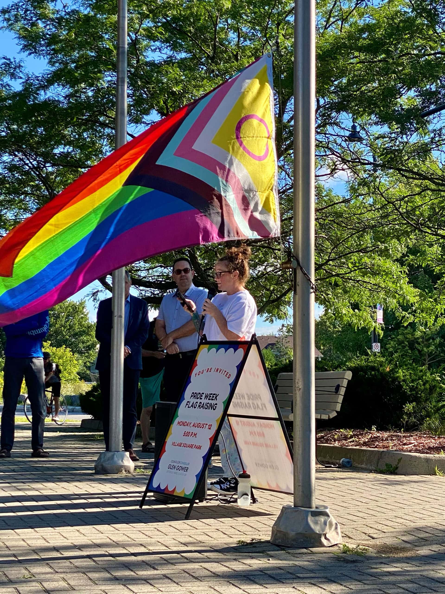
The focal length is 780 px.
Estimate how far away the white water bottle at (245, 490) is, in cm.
685.5
